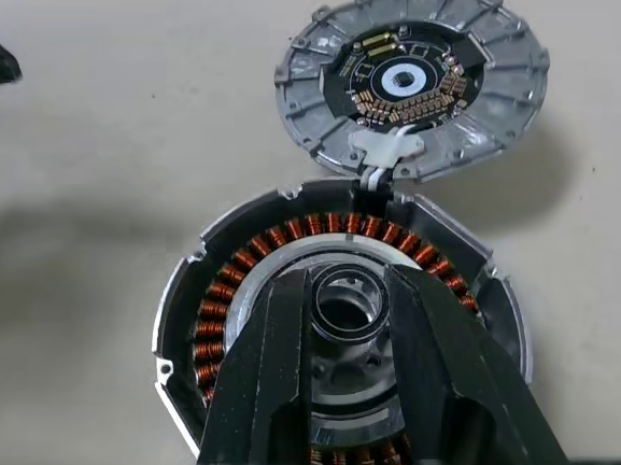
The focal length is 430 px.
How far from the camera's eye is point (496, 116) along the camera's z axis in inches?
5.26

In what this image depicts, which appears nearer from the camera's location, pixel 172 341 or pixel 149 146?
pixel 172 341

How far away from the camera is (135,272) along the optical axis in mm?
151

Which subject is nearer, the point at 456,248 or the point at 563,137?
the point at 456,248

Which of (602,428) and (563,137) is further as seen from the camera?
(563,137)

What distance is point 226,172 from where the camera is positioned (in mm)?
176

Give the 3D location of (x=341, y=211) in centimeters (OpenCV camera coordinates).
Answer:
(1.0, -0.7, 13.6)

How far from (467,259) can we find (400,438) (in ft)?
0.17

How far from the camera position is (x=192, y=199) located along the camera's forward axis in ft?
0.55

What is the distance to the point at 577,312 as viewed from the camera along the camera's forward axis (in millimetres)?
136

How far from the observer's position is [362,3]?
161 mm

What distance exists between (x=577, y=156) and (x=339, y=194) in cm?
10.2

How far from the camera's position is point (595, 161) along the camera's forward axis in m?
0.17

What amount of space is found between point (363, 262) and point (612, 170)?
11.7cm

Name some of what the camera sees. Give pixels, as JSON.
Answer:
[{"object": "short white wire", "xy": [375, 175]}]

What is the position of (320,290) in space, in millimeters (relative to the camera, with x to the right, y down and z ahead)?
(2, 15, 107)

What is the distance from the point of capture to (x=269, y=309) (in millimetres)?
80

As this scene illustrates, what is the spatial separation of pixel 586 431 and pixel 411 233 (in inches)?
2.87
